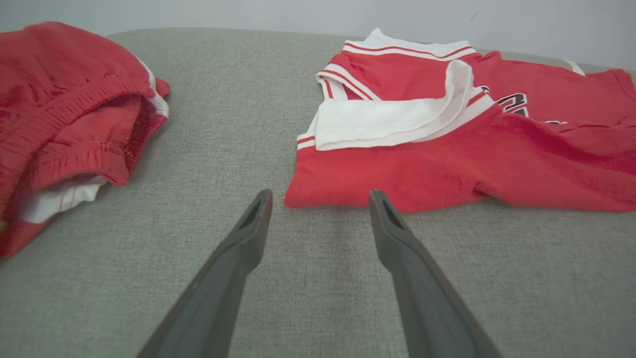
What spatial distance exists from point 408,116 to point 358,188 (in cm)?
7.0

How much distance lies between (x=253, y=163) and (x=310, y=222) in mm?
60

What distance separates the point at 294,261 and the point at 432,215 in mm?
93

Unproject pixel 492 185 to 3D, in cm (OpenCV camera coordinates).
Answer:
(11.2, 0.8, 14.8)

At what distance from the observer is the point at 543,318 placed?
5.03 inches

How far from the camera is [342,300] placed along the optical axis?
0.425 ft

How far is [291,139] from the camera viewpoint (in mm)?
186

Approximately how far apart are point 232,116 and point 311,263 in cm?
13.4

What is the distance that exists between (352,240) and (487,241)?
3.40 inches

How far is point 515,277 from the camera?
0.452 feet

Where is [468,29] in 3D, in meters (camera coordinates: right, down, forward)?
(0.308, -0.290, 0.466)

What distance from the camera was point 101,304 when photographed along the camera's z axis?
125 millimetres

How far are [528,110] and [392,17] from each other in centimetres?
34.8

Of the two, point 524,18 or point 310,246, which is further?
point 524,18

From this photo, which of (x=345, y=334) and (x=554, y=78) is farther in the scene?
(x=554, y=78)

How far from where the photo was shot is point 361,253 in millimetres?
141

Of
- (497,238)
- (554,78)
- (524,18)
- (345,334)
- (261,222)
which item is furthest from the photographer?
(524,18)

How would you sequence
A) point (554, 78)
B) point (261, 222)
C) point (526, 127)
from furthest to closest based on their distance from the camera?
point (554, 78)
point (526, 127)
point (261, 222)

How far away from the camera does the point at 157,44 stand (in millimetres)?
291

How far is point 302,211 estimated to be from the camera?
6.04 inches

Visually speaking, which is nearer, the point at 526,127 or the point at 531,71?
the point at 526,127

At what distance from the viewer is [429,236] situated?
5.81 inches

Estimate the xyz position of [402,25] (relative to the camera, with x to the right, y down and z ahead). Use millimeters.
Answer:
(172, -293, 465)
